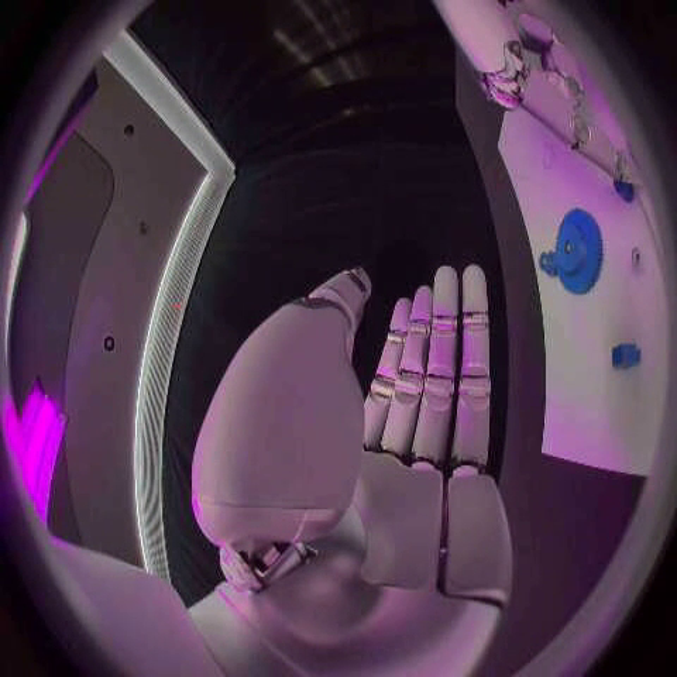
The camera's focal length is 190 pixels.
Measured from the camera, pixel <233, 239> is 33.5 inches away.
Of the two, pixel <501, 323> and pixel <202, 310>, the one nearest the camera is pixel <501, 323>.
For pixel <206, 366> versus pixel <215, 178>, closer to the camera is pixel <206, 366>.
